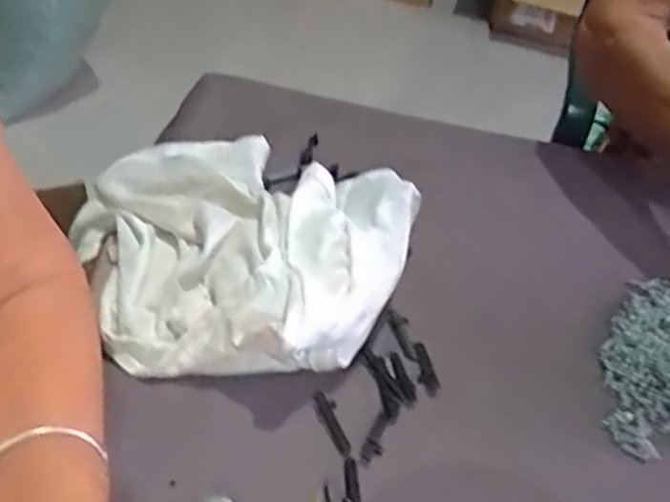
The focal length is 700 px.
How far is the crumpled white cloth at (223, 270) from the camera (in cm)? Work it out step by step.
Opposite edges: (69, 237), (410, 237)
Physical size ≈ 21.6 cm
Size in the image = 410 - 69 = 341 px
Depth = focal length × physical size / size in the image = 700 × 21.6 / 341 = 44.3 cm
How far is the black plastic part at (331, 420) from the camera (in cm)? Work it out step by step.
Opposite edges: (315, 390), (350, 454)
Physical size ≈ 3.8 cm
Size in the image = √((350 - 315)² + (454 - 390)²) = 73 px
Depth = focal length × physical size / size in the image = 700 × 3.8 / 73 = 36.4 cm
